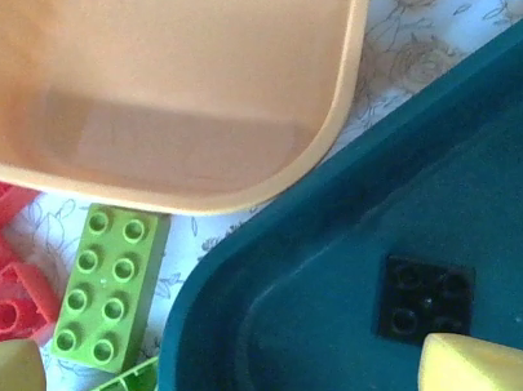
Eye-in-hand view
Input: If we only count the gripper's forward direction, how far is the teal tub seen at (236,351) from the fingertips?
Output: 80 mm.
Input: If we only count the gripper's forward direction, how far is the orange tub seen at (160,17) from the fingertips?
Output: 189 mm.
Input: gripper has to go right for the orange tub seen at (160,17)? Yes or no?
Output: No.
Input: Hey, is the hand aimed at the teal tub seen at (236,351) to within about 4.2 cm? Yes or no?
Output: No.
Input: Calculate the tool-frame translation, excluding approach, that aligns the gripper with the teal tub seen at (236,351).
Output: 3 mm right; 77 mm down.
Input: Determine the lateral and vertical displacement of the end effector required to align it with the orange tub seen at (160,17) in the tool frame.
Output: 33 mm left; 35 mm up.
